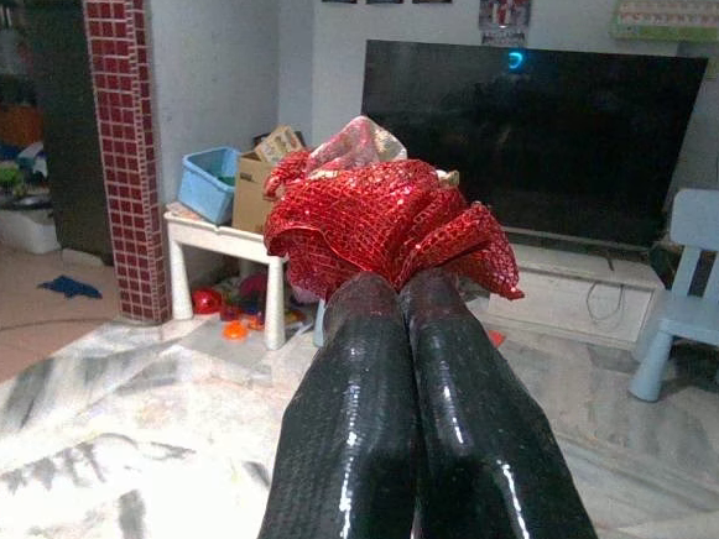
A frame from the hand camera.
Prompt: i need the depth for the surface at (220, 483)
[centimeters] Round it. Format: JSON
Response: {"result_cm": 115}

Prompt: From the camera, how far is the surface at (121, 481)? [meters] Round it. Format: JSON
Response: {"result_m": 1.13}

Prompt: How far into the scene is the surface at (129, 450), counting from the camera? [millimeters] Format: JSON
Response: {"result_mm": 1216}

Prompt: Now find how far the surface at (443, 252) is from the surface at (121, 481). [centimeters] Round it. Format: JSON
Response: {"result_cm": 126}

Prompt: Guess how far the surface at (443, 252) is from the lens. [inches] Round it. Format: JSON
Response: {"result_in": 4}

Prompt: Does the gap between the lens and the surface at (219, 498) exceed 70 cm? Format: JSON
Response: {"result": true}

